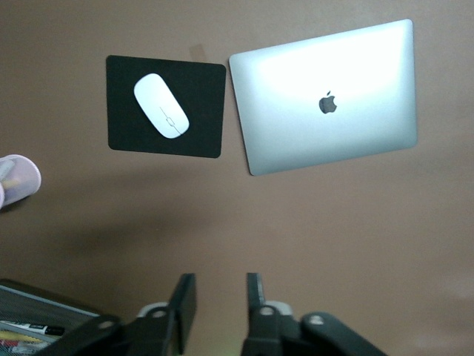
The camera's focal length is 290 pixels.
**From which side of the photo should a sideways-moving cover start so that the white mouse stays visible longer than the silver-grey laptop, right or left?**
right

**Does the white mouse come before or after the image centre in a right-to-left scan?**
after

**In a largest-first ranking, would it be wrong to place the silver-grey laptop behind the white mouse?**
yes

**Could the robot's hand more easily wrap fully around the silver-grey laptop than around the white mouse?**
no

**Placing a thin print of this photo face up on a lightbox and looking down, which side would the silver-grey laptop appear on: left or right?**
right

